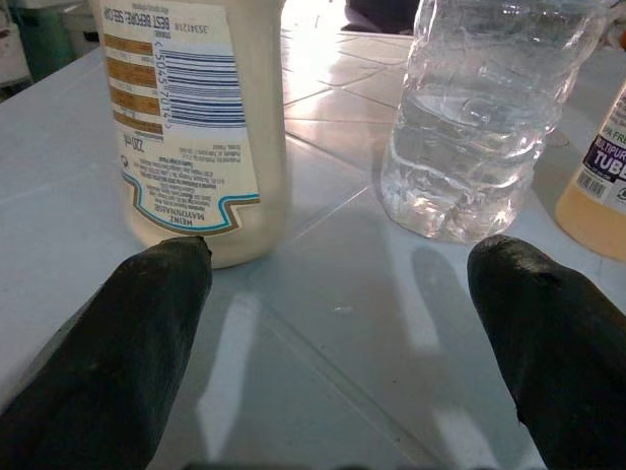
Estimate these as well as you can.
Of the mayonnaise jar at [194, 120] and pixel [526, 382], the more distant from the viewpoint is the mayonnaise jar at [194, 120].
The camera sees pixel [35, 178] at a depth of 18.4 cm.
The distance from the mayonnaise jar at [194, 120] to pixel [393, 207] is 9.6 cm.
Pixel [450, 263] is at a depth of 16.1 cm.
